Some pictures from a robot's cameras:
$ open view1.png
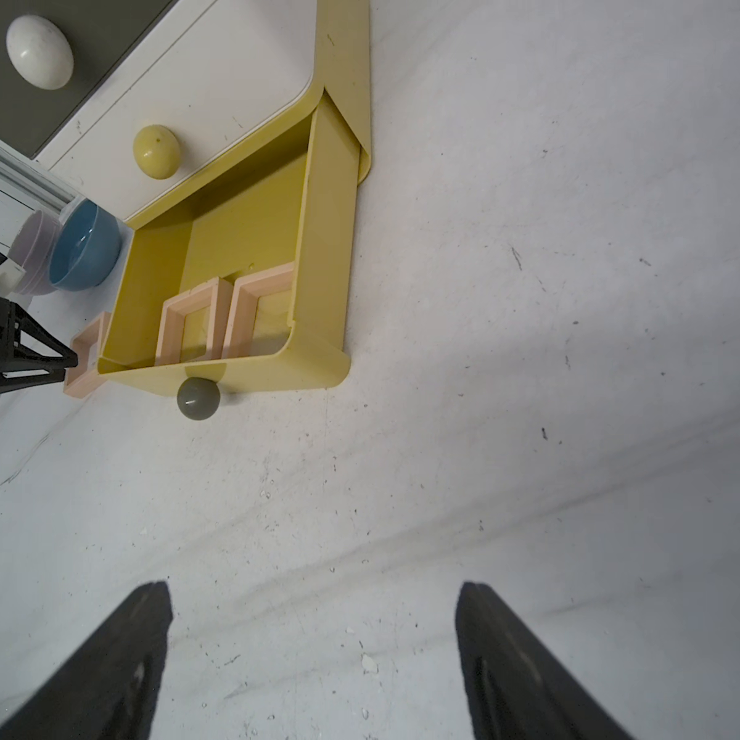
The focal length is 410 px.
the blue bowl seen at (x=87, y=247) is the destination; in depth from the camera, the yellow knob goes farther
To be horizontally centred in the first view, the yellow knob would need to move right.
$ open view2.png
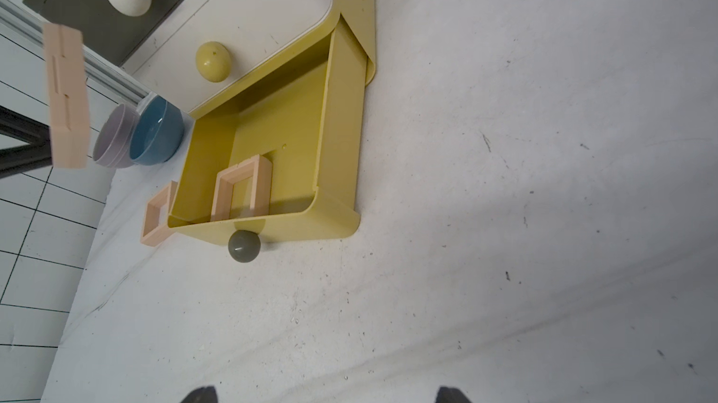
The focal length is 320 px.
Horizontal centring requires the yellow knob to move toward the right.
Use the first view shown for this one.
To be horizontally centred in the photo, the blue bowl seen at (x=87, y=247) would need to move right.
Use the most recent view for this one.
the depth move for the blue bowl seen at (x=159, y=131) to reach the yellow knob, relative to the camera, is closer
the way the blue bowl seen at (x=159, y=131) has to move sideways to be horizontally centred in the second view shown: right.
